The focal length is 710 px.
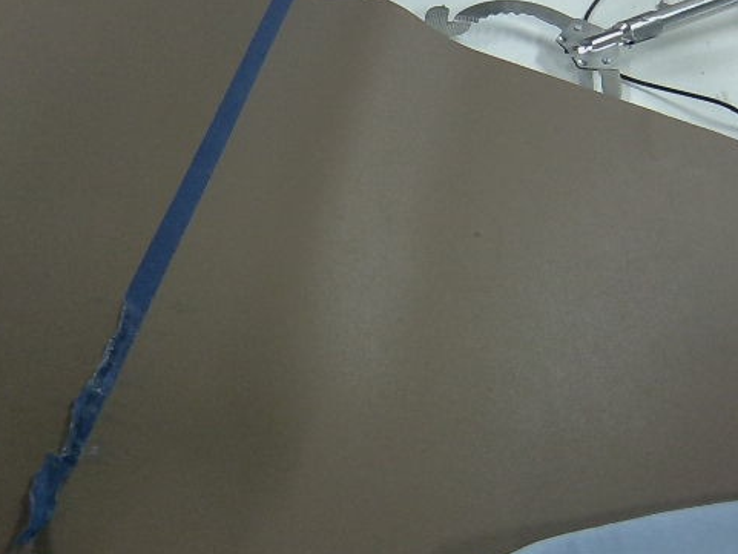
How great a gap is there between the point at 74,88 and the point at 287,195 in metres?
0.10

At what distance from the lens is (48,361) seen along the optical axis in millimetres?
241

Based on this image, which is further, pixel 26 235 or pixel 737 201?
pixel 737 201

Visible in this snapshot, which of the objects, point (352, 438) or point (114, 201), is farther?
point (114, 201)

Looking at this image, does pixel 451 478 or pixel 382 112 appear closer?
pixel 451 478

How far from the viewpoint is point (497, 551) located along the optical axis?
246 mm

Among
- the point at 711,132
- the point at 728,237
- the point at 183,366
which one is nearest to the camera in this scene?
the point at 183,366

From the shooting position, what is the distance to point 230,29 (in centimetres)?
33.9

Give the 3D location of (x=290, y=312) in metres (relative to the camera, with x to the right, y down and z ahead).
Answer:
(-0.030, 0.013, 0.272)

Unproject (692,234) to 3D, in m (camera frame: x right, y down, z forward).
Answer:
(0.153, -0.020, 0.342)

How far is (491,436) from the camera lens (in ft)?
0.87

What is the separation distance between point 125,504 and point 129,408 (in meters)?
0.03

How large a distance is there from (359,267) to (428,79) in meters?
0.12

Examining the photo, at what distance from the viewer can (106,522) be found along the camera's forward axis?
22.1 cm

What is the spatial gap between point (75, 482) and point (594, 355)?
20.0 centimetres

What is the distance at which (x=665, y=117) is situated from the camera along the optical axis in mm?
380

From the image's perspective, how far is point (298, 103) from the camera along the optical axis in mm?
325

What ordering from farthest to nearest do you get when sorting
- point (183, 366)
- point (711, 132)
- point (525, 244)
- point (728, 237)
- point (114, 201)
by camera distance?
point (711, 132) → point (728, 237) → point (525, 244) → point (114, 201) → point (183, 366)

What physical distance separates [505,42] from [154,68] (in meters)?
0.32

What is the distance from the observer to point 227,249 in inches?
10.98

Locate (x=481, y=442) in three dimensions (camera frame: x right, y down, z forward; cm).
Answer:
(4.1, 6.0, 26.4)

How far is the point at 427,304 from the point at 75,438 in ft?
0.45

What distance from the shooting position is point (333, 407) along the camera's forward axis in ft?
0.84
